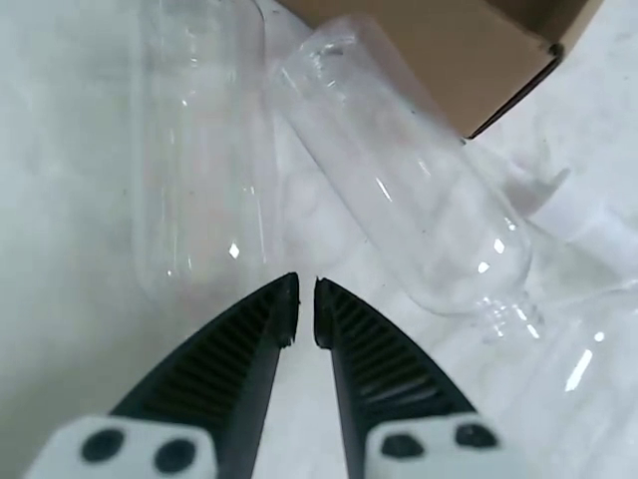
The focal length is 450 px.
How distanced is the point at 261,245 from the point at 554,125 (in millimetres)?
135

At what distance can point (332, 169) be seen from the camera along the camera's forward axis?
0.167 meters

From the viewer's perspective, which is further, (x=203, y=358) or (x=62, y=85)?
(x=62, y=85)

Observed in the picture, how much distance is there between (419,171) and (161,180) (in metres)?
0.094

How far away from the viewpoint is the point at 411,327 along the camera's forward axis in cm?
15.9

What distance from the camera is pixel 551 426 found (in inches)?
6.30

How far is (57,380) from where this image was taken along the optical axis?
0.134 metres

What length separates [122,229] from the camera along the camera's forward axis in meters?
0.147

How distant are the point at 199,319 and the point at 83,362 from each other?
0.036m

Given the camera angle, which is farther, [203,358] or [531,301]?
[531,301]

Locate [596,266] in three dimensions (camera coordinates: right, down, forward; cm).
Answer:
(10.7, 1.1, 17.9)

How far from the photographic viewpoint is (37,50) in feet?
0.511

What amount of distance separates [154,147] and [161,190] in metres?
0.016

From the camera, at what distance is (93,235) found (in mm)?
145

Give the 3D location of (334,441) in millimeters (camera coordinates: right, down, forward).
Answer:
(2, 65, 146)

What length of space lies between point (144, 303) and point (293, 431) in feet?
0.206

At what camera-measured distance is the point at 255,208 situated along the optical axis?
0.158 meters

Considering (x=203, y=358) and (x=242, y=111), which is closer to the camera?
(x=203, y=358)

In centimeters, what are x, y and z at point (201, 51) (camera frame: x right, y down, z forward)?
(-4.6, -7.0, 16.8)

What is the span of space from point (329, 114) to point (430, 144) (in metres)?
0.041

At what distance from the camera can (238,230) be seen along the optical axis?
0.508 feet
